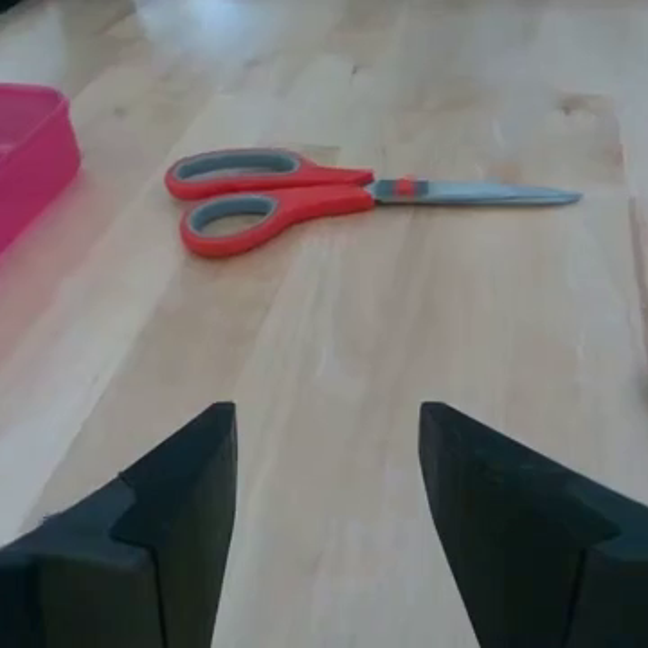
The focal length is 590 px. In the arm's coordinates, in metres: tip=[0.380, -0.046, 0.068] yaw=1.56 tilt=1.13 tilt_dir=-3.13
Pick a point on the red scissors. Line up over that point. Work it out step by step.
Red scissors: at (263, 182)
Where the gripper would land: (328, 583)
Offset right in the picture ~ -0.021 m
Offset up in the picture ~ 0.184 m
Picture right, in the arm's axes = (cos(yaw), sin(yaw)) = (cos(1.56), sin(1.56)) = (0.011, 1.000)
Picture up, in the arm's axes = (-sin(yaw), cos(yaw)) = (-1.000, 0.011)
Move = offset right * picture right + offset up * picture up = -0.021 * (0.011, 1.000) + 0.184 * (-1.000, 0.011) = (-0.184, -0.019) m
Goal = tip + move = (0.380, -0.046) + (-0.184, -0.019) = (0.196, -0.065) m
Distance to move = sqrt((-0.184)**2 + (-0.019)**2) = 0.185 m
Lined up before moving (within 0.02 m)? 0.185 >= 0.02, so no
